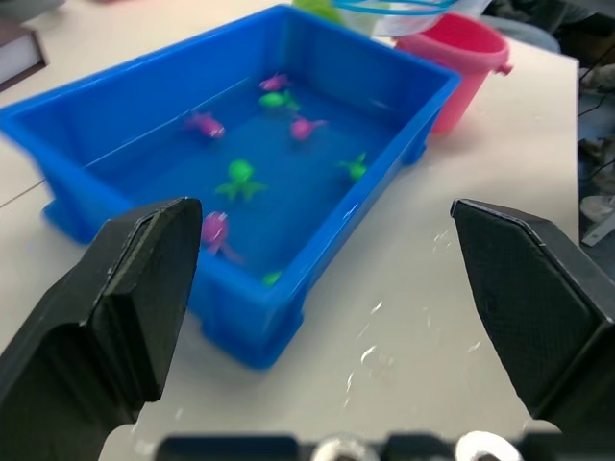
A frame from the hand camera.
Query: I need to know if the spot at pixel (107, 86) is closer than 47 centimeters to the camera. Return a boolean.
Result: True
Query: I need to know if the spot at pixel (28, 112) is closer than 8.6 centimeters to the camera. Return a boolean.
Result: False
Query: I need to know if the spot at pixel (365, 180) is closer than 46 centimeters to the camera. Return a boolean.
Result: True
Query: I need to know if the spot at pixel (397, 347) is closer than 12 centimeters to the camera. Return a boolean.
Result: False
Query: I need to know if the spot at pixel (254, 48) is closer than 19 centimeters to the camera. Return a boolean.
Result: False
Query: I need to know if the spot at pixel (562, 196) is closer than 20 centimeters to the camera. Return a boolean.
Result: False
